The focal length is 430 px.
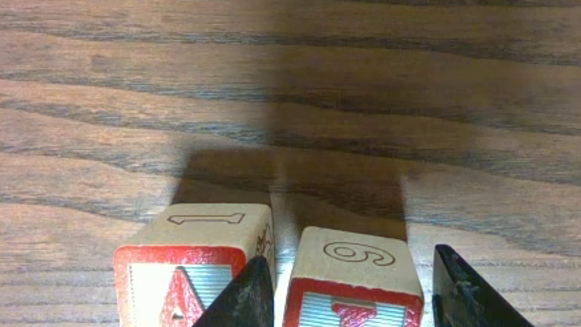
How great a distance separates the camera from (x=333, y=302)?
0.295ft

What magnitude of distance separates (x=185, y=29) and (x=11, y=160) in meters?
0.063

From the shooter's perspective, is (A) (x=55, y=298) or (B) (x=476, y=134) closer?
(B) (x=476, y=134)

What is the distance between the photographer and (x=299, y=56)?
0.114 m

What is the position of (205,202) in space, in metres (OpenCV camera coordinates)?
(-0.023, 0.011, 0.126)

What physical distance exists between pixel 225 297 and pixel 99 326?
8.0 centimetres

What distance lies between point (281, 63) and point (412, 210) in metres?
0.054

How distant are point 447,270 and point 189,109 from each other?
0.258ft

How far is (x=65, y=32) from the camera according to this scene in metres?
0.122

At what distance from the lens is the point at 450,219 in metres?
0.118

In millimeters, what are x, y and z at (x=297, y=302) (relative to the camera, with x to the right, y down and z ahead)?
(2, 29, 92)

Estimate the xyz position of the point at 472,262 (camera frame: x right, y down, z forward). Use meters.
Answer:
(0.052, 0.028, 0.120)

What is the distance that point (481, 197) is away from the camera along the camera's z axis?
115 mm

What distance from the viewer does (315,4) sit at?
0.365 ft

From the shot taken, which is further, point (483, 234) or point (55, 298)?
point (55, 298)

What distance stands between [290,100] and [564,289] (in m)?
0.095

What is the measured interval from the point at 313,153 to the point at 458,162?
0.040 meters

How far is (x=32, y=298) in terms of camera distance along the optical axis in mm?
139

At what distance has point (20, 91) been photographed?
0.127 m

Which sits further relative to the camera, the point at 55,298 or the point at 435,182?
the point at 55,298

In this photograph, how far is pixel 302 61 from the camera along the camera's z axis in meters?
0.115
